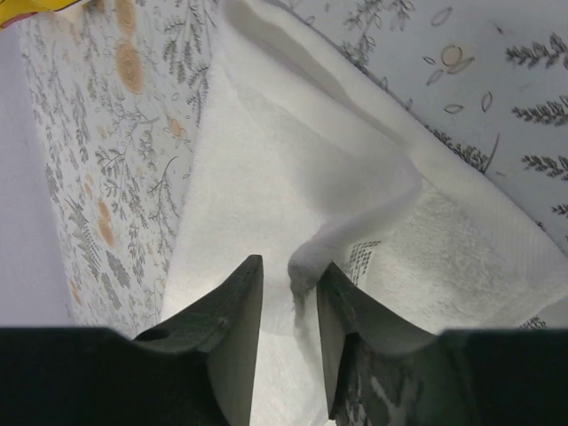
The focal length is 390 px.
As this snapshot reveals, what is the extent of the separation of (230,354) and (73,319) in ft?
3.33

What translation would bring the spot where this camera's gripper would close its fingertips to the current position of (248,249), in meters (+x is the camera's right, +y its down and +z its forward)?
(-0.025, 0.005, 0.106)

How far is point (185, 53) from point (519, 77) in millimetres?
195

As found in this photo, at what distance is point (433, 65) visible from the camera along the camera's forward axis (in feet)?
0.48

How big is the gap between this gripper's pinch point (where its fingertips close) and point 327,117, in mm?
72

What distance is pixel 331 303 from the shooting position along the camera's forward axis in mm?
98

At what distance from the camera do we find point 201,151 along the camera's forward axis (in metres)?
0.24

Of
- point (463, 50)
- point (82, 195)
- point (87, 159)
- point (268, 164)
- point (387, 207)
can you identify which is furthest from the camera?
point (82, 195)

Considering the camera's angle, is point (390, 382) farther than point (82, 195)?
No

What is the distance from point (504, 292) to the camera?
155mm

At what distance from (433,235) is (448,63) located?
2.80 inches

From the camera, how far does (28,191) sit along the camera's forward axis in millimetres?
625

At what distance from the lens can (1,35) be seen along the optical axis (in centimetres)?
46.3

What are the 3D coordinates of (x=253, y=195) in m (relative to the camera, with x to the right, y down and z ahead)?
(-0.018, -0.010, 0.234)

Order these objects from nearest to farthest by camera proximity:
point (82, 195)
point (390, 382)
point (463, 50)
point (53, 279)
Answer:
point (390, 382), point (463, 50), point (82, 195), point (53, 279)

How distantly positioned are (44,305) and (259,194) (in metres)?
0.81

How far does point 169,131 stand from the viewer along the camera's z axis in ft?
0.98

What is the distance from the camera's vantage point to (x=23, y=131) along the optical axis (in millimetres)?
556

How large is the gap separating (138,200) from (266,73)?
249 millimetres

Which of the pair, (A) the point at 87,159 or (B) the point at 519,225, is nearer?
(B) the point at 519,225

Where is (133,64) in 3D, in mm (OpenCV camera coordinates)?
(-116, -114, 298)

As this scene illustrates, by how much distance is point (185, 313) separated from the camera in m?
0.09

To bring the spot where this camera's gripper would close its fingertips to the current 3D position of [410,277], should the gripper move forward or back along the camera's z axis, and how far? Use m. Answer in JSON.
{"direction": "forward", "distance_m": 0.034}

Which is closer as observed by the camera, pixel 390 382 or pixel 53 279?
pixel 390 382

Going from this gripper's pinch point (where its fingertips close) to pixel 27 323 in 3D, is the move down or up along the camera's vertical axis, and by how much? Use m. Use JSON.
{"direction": "down", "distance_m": 0.220}

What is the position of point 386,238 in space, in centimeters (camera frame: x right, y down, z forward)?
(4.9, 1.2, 18.4)

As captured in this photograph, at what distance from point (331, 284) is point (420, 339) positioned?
1.58 inches
